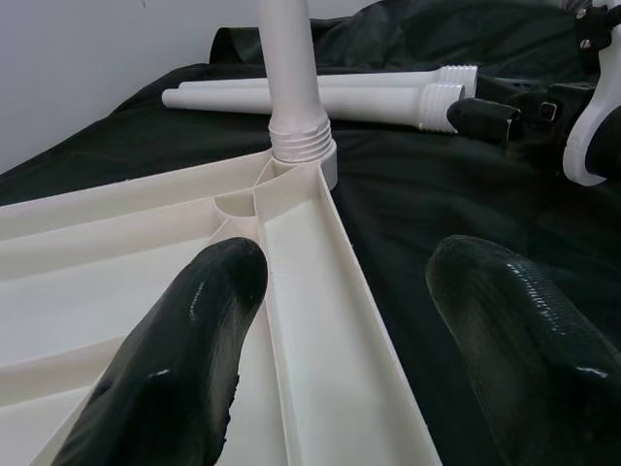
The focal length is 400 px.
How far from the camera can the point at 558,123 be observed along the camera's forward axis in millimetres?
269

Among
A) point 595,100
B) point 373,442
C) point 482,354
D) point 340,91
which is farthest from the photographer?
point 340,91

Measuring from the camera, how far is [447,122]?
14.87 inches

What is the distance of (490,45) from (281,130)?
0.424 metres

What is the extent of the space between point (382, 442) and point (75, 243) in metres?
0.256

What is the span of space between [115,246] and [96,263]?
0.020 m

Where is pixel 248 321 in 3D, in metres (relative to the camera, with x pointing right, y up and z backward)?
(-0.015, -0.022, -0.094)

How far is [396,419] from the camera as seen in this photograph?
0.175 metres

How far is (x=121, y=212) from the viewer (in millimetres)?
295

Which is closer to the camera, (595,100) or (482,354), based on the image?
(482,354)

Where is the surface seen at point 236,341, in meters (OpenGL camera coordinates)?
(-0.016, -0.023, -0.081)

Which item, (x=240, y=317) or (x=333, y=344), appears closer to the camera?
(x=240, y=317)

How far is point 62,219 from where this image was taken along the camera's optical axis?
29.2cm

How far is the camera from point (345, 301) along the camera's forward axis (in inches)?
9.24

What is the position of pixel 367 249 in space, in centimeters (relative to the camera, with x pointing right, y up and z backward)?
(3.9, -1.4, -28.1)

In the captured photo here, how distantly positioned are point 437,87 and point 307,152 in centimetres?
18.1

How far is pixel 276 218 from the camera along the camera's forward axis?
1.035 feet

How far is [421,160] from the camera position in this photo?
36.0 centimetres

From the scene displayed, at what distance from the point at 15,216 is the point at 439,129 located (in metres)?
0.371

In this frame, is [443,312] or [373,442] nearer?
[443,312]

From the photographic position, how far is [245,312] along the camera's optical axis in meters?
0.087

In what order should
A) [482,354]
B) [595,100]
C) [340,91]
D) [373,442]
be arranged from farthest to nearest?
[340,91]
[595,100]
[373,442]
[482,354]

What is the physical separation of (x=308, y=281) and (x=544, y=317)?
7.74 inches
